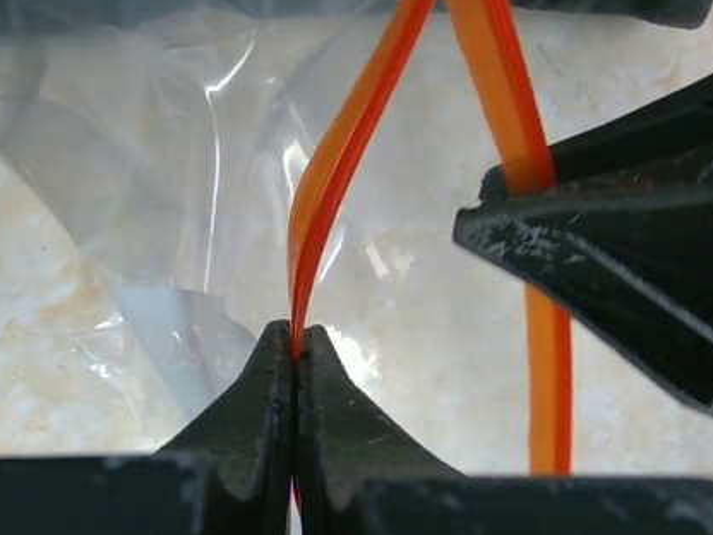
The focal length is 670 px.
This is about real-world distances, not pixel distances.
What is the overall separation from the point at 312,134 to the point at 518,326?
0.172 m

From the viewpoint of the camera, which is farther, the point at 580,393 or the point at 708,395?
the point at 580,393

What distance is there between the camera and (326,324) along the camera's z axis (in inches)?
14.51

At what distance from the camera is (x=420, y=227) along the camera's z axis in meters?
0.384

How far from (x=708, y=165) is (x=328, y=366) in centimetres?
8.8

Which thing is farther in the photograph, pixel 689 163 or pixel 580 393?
pixel 580 393

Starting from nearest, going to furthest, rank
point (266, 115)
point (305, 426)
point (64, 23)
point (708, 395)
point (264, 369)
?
1. point (305, 426)
2. point (264, 369)
3. point (708, 395)
4. point (64, 23)
5. point (266, 115)

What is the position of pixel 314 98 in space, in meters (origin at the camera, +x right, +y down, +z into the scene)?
(-0.022, -0.085, 0.337)

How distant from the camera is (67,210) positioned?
317mm

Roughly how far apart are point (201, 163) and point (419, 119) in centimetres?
12.6

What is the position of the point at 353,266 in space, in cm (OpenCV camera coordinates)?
(-0.2, -0.1, 37.2)

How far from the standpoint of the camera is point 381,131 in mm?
373

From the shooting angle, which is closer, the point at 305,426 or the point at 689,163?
the point at 305,426

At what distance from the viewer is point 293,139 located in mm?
338

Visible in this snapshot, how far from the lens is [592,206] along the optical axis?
163 millimetres

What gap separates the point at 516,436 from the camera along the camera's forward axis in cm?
41.3

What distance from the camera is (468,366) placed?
0.400m

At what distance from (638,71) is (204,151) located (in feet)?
0.903

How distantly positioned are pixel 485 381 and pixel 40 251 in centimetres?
25.8

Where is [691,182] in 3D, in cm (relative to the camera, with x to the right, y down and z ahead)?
(6.8, -1.7, 14.1)

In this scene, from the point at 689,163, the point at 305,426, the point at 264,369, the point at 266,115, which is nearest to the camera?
the point at 305,426

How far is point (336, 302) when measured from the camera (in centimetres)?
37.0

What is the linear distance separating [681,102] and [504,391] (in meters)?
0.269
